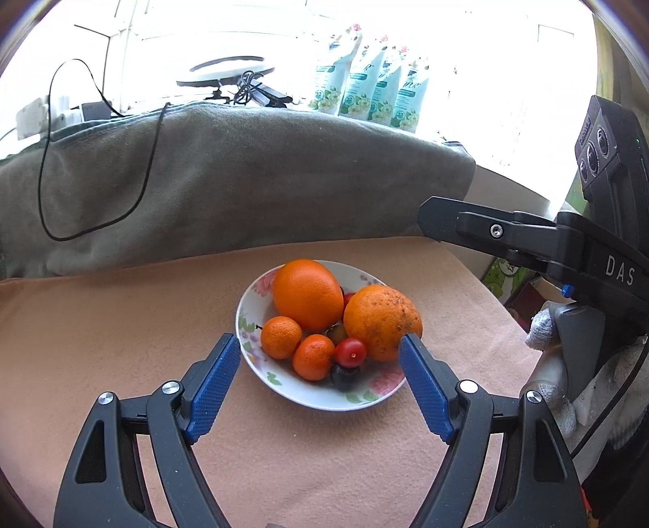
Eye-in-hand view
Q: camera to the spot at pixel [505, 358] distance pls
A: 253 millimetres.
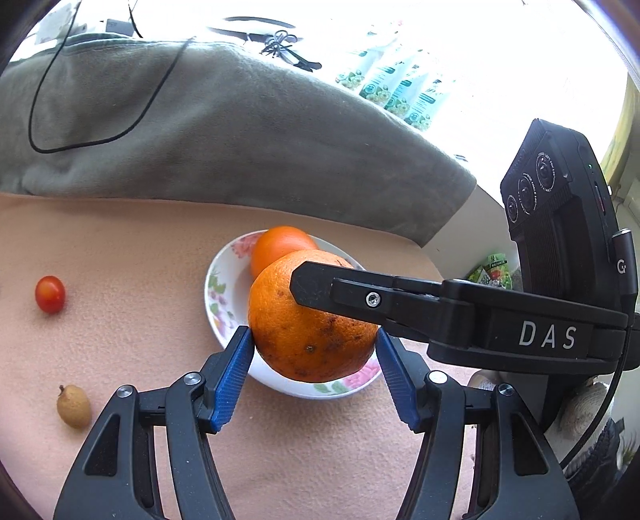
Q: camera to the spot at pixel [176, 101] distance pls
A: 165 millimetres.
